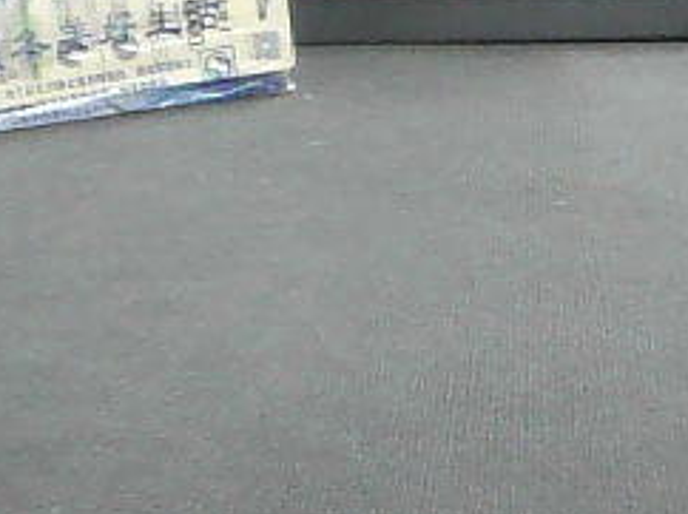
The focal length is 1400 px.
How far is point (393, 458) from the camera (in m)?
0.422
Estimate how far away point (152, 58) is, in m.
0.848
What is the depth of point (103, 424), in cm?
44.3
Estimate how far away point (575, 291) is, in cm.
56.7
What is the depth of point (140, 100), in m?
0.851
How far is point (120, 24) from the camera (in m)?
0.834
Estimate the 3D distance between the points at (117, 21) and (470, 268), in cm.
37.1
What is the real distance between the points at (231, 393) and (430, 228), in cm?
19.6
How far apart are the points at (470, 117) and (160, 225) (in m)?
0.236
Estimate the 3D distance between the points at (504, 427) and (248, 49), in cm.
51.9
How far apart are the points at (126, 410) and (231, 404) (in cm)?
3.4
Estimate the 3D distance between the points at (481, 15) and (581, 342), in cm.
59.9
